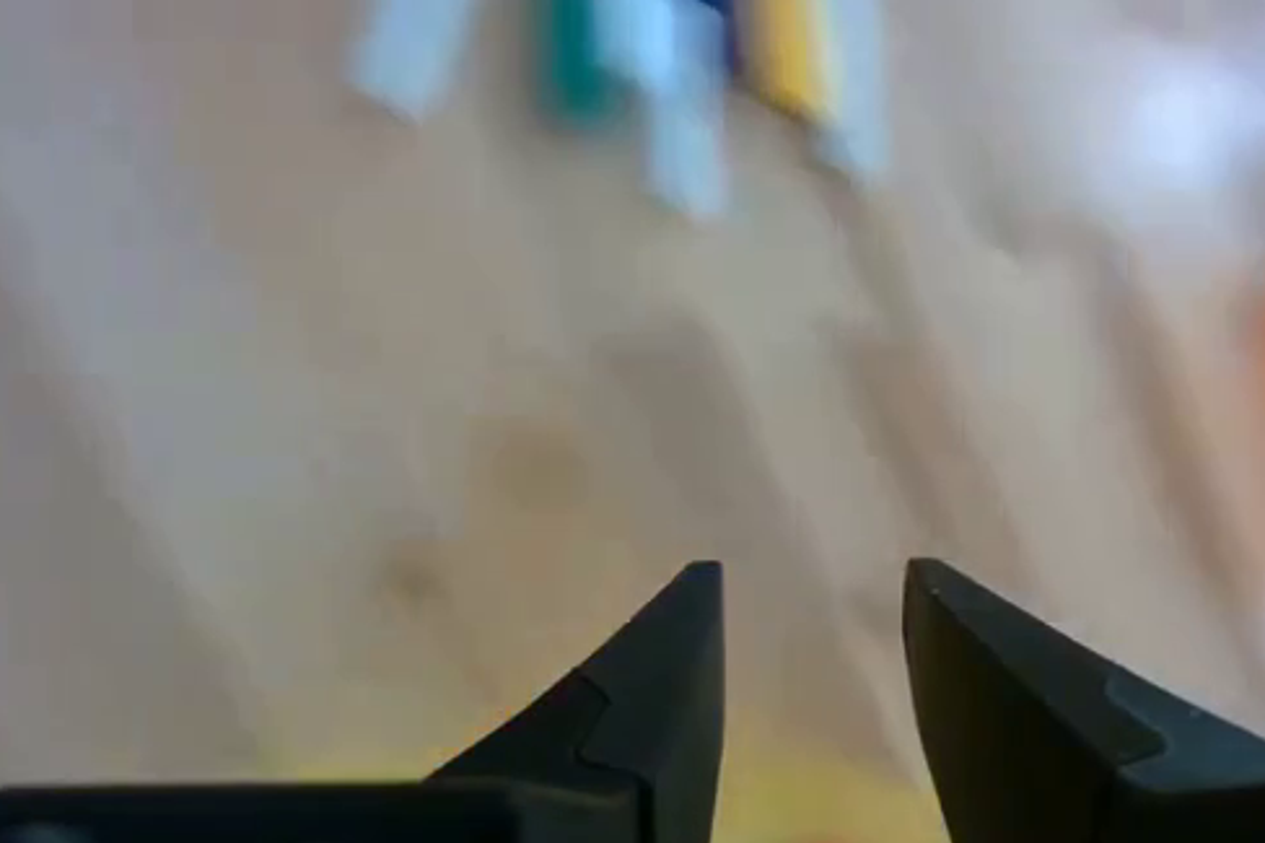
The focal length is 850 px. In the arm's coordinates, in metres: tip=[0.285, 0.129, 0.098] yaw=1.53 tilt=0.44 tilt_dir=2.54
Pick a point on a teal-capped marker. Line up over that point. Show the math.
Teal-capped marker: pixel (579, 86)
Going straight down, the gripper lands at: (682, 542)
Gap right in the image ≈ -0.028 m
Gap up in the image ≈ 0.112 m
Image right, in the arm's axes = (cos(yaw), sin(yaw)) = (cos(1.53), sin(1.53)) = (0.041, 0.999)
Image up, in the arm's axes = (-sin(yaw), cos(yaw)) = (-0.999, 0.041)
Move = gap right × image right + gap up × image up = -0.028 × (0.041, 0.999) + 0.112 × (-0.999, 0.041) = (-0.113, -0.023) m
Goal = tip + move = (0.285, 0.129) + (-0.113, -0.023) = (0.172, 0.106) m
Length of the move = √((-0.113)² + (-0.023)²) = 0.115 m
Lined up before moving (within 0.02 m)? 0.115 ≥ 0.02, so no
